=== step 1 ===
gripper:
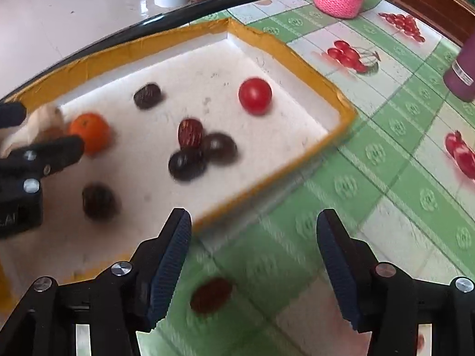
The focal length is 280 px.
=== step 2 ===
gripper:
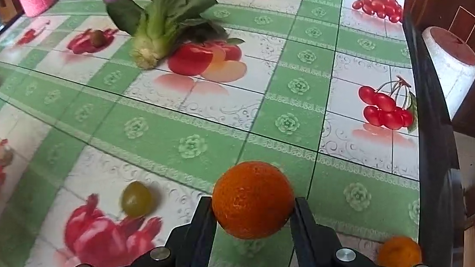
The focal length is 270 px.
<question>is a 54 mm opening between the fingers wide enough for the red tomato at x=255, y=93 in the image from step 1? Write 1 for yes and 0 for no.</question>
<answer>1</answer>
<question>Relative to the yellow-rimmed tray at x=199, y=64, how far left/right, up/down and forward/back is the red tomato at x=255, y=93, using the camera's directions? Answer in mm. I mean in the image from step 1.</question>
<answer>right 58, then down 40, then back 48</answer>
